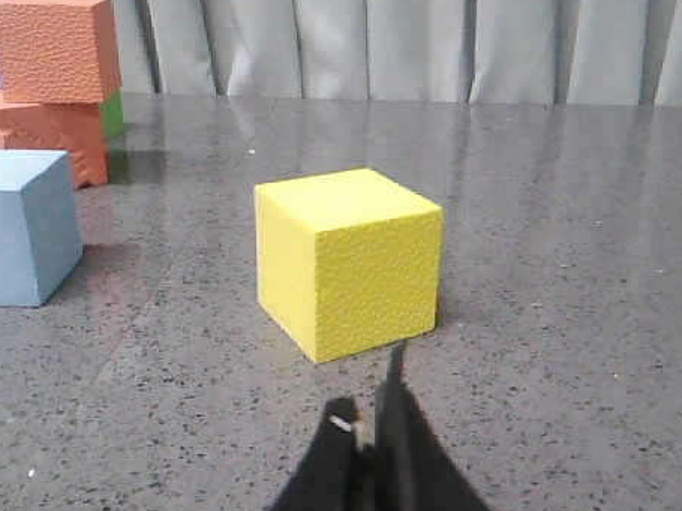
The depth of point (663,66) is 73.7 cm.
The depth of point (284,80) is 75.9 cm.
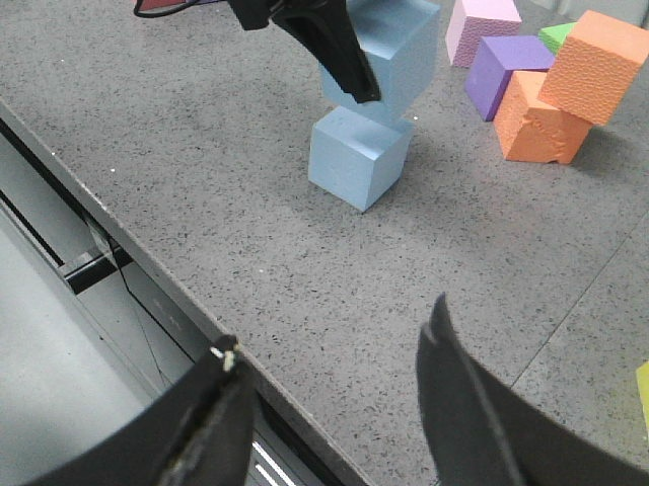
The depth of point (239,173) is 43.4 cm.
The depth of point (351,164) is 38.9 cm.
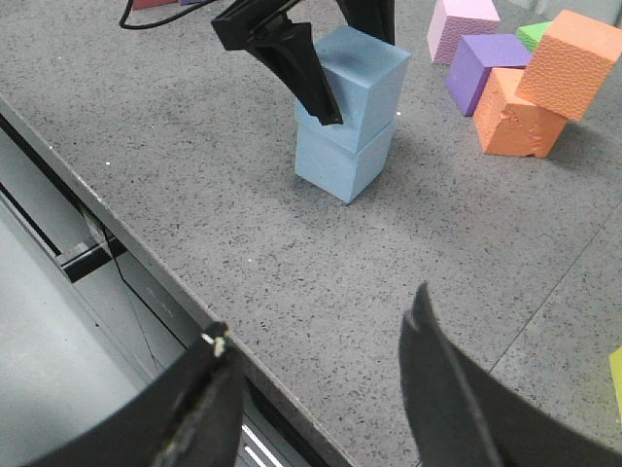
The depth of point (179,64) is 53.1 cm.
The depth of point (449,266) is 38.0 cm.
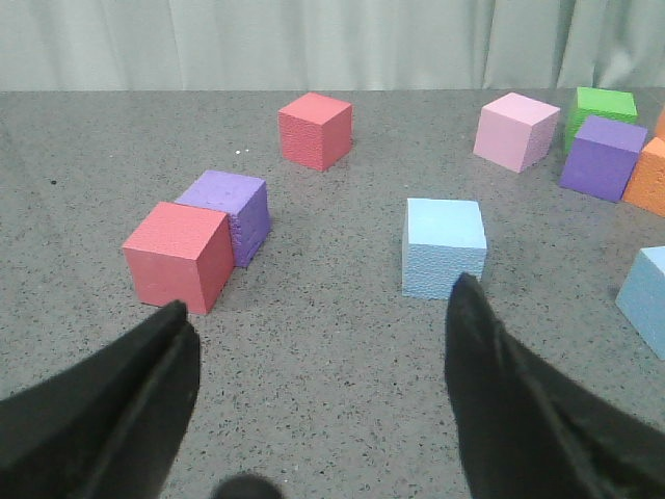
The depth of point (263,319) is 40.8 cm.
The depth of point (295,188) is 55.6 cm.
